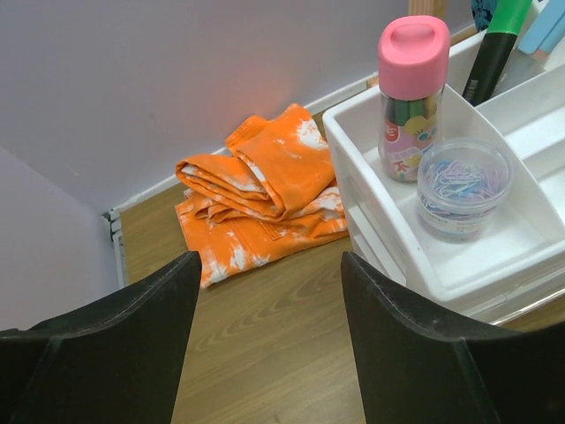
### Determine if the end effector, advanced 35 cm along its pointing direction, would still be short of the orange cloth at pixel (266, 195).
no

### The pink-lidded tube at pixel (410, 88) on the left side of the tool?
no

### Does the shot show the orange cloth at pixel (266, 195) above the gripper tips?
yes

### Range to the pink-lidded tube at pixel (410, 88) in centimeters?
approximately 21.5 cm

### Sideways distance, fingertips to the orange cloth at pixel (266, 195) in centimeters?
2.1 cm left

